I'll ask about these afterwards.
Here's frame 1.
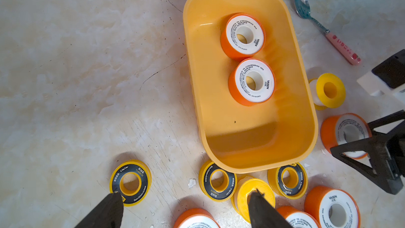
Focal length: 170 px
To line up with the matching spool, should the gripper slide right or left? left
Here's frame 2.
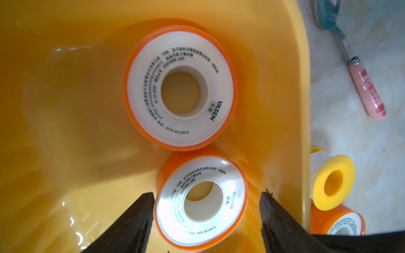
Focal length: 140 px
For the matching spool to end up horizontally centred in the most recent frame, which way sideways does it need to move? left
